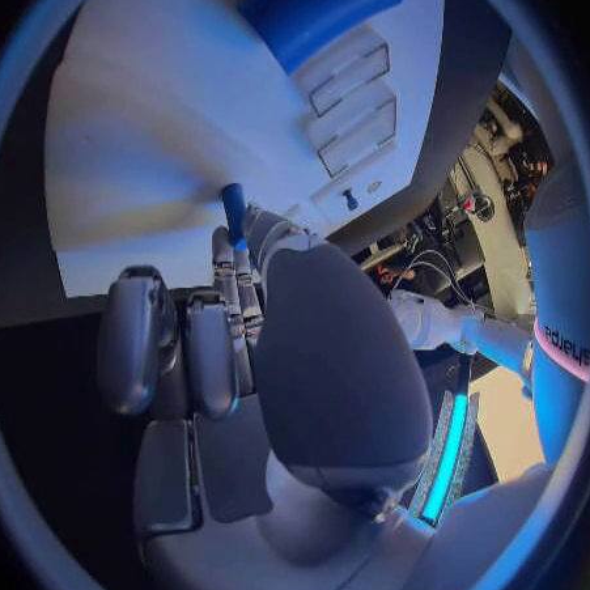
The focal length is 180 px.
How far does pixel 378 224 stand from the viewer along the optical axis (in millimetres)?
442

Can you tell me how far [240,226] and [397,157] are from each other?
0.210 metres

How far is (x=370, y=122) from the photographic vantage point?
98 mm

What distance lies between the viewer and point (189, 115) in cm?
6.4

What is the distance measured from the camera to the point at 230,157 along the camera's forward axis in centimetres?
10.3

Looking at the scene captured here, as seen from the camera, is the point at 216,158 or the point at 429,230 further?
the point at 429,230

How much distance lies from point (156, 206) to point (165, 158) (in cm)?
3.6

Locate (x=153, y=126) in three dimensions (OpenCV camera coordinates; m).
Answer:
(-0.073, -0.071, 0.057)

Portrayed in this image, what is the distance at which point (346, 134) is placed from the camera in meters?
0.103

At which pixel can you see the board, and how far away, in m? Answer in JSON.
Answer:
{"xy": [157, 132], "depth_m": 0.060}

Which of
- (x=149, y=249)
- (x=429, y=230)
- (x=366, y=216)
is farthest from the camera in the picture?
(x=429, y=230)

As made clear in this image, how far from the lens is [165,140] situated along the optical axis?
0.067 meters

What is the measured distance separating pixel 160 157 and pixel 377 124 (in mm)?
150

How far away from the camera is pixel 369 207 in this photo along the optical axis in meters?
0.293

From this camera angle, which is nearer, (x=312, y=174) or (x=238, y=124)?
(x=238, y=124)

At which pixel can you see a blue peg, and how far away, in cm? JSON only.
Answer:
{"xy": [233, 213], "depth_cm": 11.1}

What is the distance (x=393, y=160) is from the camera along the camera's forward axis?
0.181 meters

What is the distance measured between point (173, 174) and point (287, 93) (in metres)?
0.083

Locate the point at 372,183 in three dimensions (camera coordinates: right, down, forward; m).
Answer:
(0.106, -0.119, 0.209)
